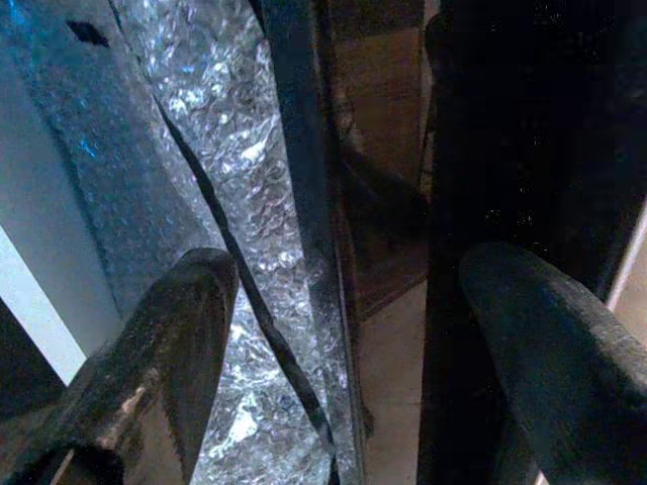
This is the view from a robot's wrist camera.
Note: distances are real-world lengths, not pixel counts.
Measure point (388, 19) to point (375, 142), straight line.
2.5 cm
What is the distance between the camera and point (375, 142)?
9.3 cm
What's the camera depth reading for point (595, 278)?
8.5 cm
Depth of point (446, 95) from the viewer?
8.9 cm
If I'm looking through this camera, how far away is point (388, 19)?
8.1 cm
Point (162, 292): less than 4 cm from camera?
no
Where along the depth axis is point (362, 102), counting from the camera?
8.8 cm
